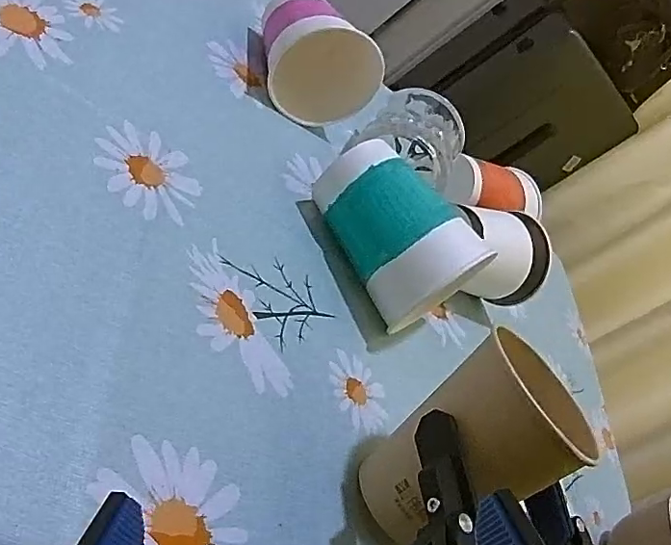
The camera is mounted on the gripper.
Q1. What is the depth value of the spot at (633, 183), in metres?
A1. 1.266

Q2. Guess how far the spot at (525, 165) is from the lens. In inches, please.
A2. 53.8

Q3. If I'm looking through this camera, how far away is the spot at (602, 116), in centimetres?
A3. 125.8

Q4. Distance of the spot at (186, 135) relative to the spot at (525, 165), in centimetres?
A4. 121.2

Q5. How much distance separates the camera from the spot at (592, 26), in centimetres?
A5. 119.0

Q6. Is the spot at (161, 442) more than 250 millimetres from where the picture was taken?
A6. No

